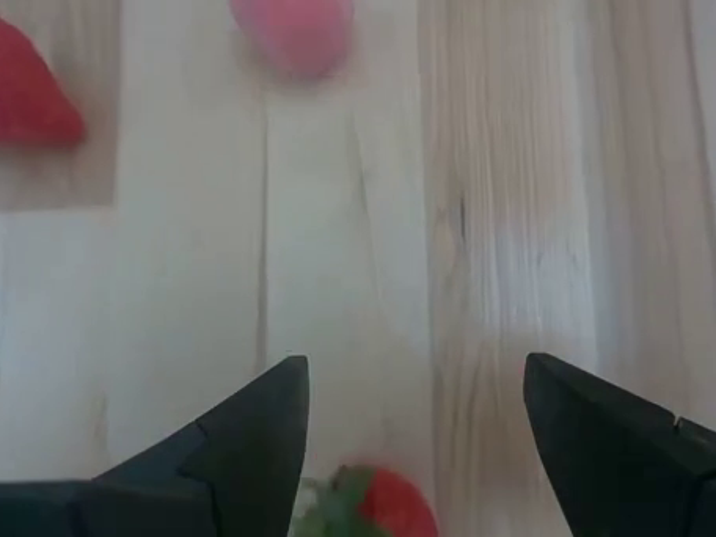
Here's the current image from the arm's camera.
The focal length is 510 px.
The end effector points straight at the red strawberry at column 376, row 518 after shifting 0.9 cm to the left and 4.4 cm down.
The depth at the red strawberry at column 376, row 518 is 12.8 cm.
